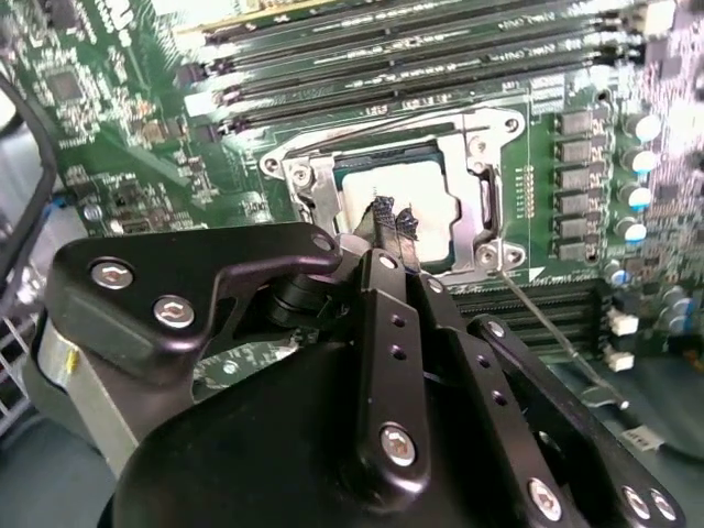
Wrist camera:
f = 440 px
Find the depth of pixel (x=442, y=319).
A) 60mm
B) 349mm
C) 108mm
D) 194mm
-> C
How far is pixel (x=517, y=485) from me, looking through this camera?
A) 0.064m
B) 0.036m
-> A
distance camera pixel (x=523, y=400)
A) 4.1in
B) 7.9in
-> A
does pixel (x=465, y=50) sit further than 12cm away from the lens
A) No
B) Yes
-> B
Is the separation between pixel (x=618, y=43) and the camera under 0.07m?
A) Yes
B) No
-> B
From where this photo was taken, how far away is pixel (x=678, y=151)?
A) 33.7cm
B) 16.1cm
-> B
